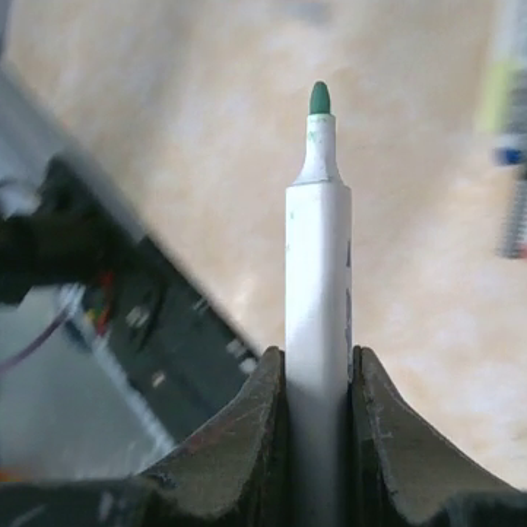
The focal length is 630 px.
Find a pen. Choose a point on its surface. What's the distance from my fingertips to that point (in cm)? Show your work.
Where the fingertips would meet: pixel (326, 363), depth ≈ 14.9 cm
Pen: pixel (314, 340), depth ≈ 11.5 cm
Ahead = object depth - fingertip depth = 11.5 - 14.9 = -3.4 cm
Right of the fingertips ≈ -0.1 cm
Down from the fingertips ≈ -0.9 cm
Total distance = √(ahead² + right² + down²) = √((-3.4)² + (-0.1)² + (-0.9)²) = 3.5 cm
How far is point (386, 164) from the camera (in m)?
0.330
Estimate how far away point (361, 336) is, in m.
0.353
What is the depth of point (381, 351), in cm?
34.4
